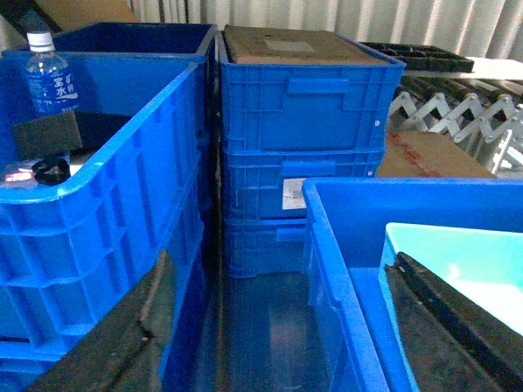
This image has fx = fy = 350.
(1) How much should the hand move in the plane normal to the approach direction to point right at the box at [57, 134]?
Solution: left by 24.3 centimeters, down by 8.9 centimeters
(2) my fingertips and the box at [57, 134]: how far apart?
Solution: 42.0 centimeters
